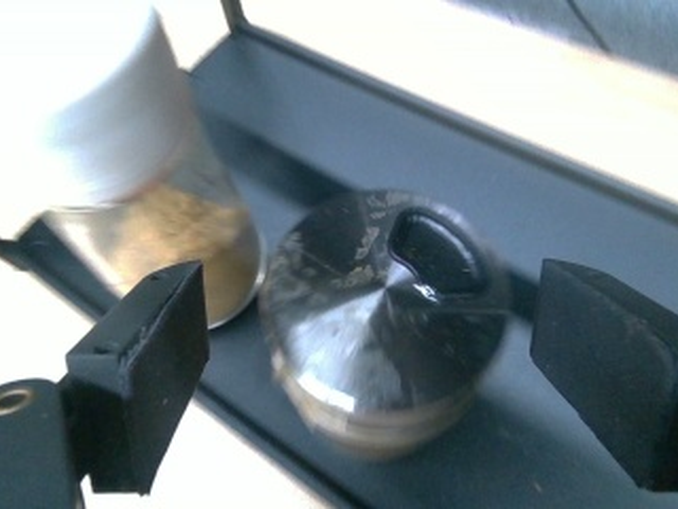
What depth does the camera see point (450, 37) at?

Relative to the camera, point (450, 37) sits at a depth of 370 mm.

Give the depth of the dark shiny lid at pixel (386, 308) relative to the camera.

Looking through the camera, the dark shiny lid at pixel (386, 308) is about 142 mm away.

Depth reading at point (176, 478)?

Measured from the camera, point (176, 478) is 216 mm away.

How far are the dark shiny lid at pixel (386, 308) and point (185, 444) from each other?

The vector from the dark shiny lid at pixel (386, 308) to point (185, 444) has a length of 143 mm.

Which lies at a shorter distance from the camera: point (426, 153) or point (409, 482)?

Out of point (426, 153) and point (409, 482), closest to the camera is point (409, 482).

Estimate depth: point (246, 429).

The z-distance from the camera to point (246, 429) is 224 mm.

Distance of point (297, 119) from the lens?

In camera coordinates, point (297, 119) has a depth of 319 mm.

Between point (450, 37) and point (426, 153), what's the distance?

The real-world distance between point (450, 37) and point (426, 153) is approximately 134 mm.

